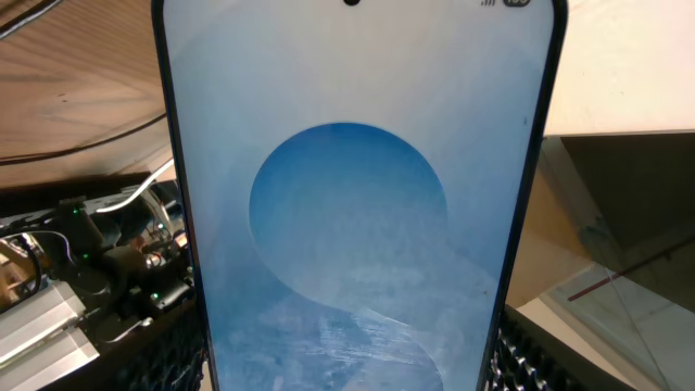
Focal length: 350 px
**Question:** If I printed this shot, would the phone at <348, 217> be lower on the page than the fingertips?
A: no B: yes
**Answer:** A

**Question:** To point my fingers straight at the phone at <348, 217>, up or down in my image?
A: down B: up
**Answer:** B

